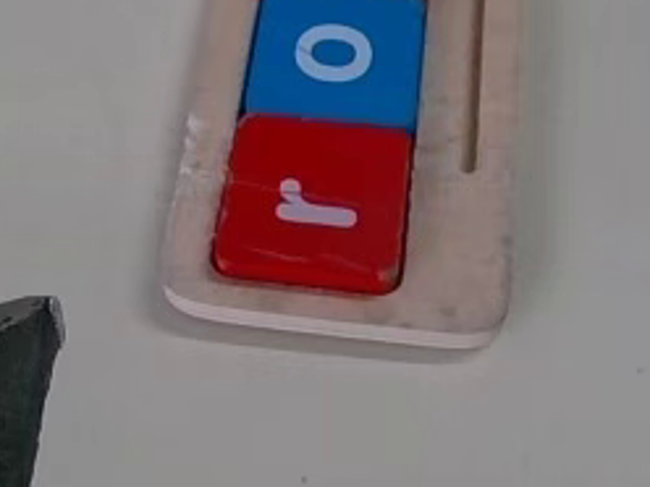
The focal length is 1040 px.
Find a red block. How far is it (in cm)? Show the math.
Position in the image: (318, 189)
Opposite edges: (222, 192), (404, 214)
Size in pixels = sqrt((404 - 222)^2 + (214 - 192)^2) = 183 px
Real size: about 3.1 cm
Depth = focal length * real size / size in pixels = 1040 * 3.1 / 183 = 17.6 cm
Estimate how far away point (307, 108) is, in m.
0.186
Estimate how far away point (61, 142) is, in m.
0.186
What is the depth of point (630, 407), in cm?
17.0
